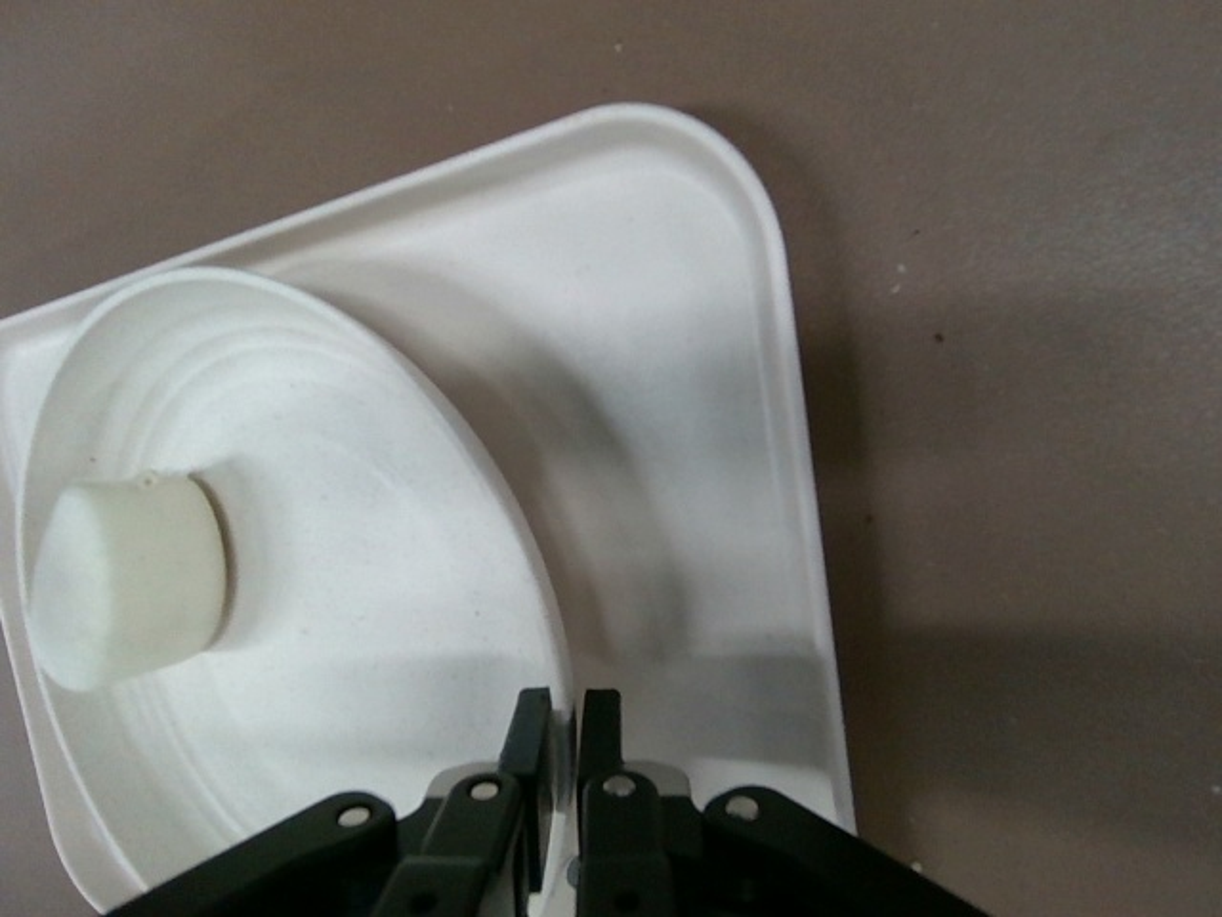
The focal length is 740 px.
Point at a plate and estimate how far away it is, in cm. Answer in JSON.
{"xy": [346, 652], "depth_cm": 20.9}
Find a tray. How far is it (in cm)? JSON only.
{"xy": [707, 383], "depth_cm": 15.2}
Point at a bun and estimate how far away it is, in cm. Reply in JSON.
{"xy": [132, 583], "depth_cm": 19.8}
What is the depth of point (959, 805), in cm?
14.6
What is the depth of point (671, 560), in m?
0.162
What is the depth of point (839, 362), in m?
0.143
